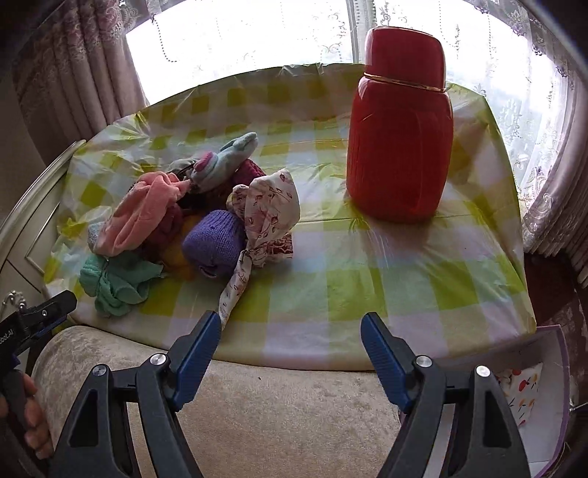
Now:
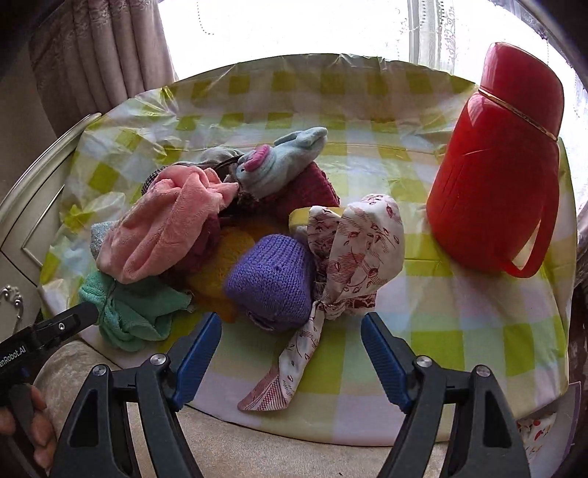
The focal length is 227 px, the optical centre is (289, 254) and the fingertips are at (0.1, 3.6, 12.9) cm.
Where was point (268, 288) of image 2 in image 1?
[205, 240]
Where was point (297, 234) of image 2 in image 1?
[230, 208]
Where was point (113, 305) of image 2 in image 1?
[106, 276]
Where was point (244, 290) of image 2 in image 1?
[190, 244]
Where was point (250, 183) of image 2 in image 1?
[198, 179]
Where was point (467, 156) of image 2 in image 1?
[361, 128]
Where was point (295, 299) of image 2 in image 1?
[224, 246]
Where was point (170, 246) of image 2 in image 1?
[145, 222]
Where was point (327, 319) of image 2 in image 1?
[254, 264]
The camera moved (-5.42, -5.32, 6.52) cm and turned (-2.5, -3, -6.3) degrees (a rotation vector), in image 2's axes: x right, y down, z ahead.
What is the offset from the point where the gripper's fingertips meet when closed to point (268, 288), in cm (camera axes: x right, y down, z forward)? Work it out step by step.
Same point in image 1: (205, 240)
Lens distortion: small
Without the rotation = (205, 240) rotated by (2.5, 3, 6.3) degrees = (220, 222)
Parallax in y = 222 − 288 = -66 px
Pixels from centre = 222 − 254 = -32 px
Depth = (focal length × move down − pixels from centre × move ahead) ÷ parallax = (227 × (-5.32) − (-32) × 6.52) ÷ (-66) = (-1207.64 − (-208.64)) ÷ (-66) = -999 ÷ (-66) = 15.1 cm
Right of the camera = (x − centre x) × depth ÷ focal length = (268 − 289) × 15.1 ÷ 227 = -1.4 cm
Down from the camera = (y − centre y) × depth ÷ focal length = (288 − 254) × 15.1 ÷ 227 = 2.3 cm
Offset = (right, down, depth) − fingertips = (-1.4, 2.3, 15.1) − (0.1, 3.6, 12.9) = (-1.5, -1.3, 2.2) cm
Would the fingertips close on that exact spot? no
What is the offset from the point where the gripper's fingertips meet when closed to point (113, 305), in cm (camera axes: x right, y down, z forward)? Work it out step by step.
Same point in image 1: (106, 276)
Lens distortion: too large to triangulate
Estimated depth ≈ 16.0 cm
Right of the camera ≈ -16.5 cm
Down from the camera ≈ 4.8 cm
Offset = (right, down, depth) − fingertips = (-16.5, 4.8, 16.0) − (0.1, 3.6, 12.9) = (-16.6, 1.2, 3.1) cm
Would the fingertips close on that exact spot? no
